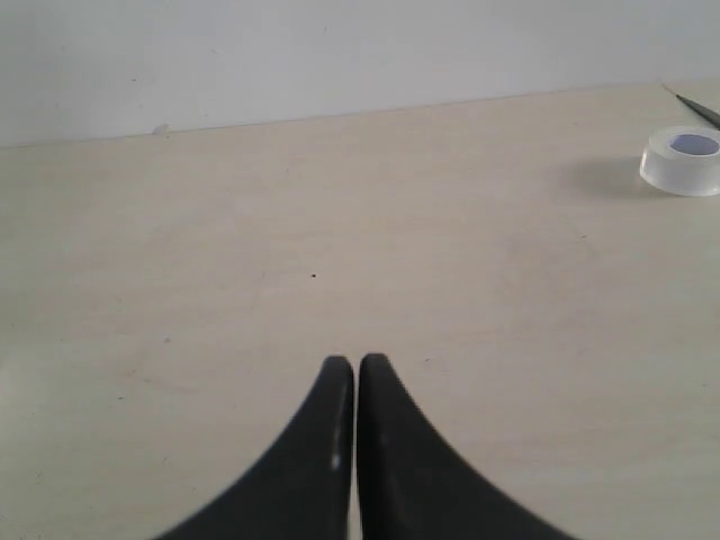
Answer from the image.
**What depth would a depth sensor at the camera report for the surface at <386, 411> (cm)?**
9.1

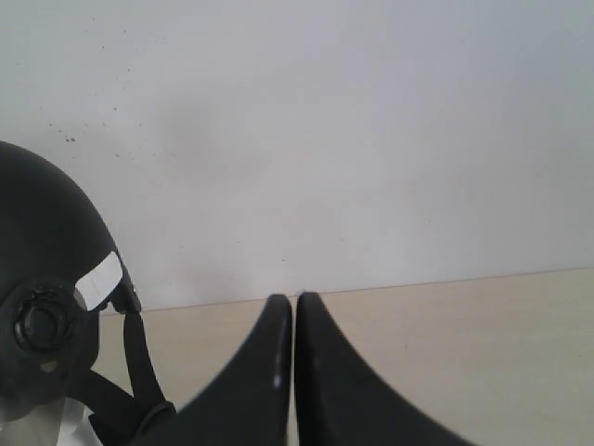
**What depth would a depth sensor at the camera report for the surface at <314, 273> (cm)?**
71.5

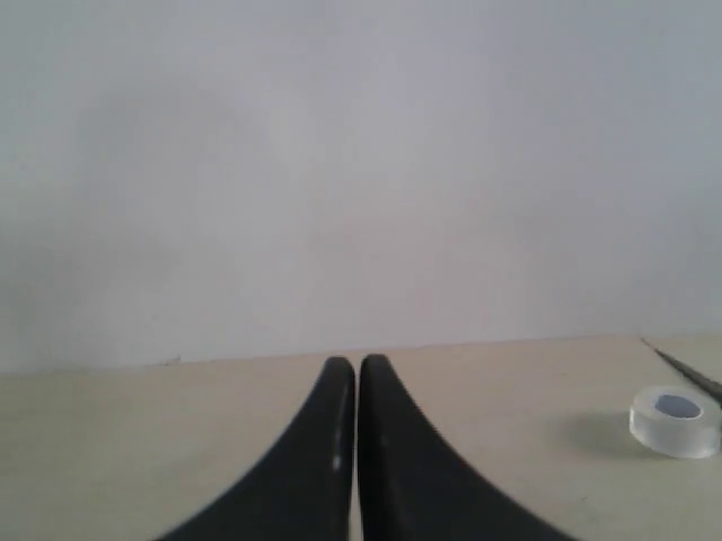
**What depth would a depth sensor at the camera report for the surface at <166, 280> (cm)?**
68.1

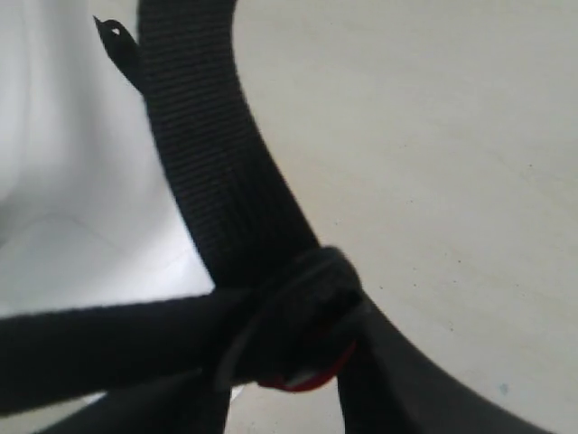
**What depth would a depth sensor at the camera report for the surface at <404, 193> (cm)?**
29.4

